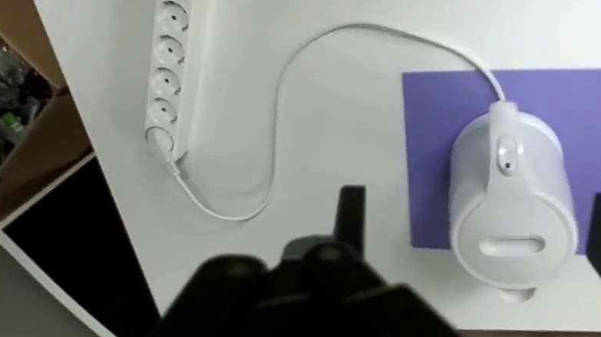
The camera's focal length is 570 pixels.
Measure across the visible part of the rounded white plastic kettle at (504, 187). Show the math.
True size ≈ 20.8 cm
Opposite edges: (490, 106), (523, 291)
Apparent size = √((523 − 490)² + (291 − 106)²) = 188 px
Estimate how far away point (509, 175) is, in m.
0.557
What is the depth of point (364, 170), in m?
0.750
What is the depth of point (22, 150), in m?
1.216
